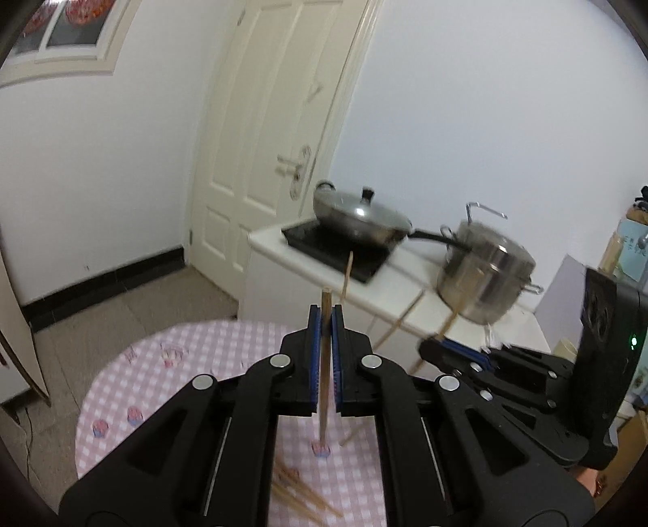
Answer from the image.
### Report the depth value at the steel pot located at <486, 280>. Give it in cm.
About 55.3 centimeters.

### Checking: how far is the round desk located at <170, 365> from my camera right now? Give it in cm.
32.3 centimeters, roughly.

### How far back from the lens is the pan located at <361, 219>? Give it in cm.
Estimated at 62.9 centimeters.

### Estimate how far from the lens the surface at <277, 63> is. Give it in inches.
Depth: 39.4 inches.

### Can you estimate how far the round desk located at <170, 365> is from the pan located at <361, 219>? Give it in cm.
Somewhere around 53.3 centimeters.

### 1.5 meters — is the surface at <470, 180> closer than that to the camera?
Yes

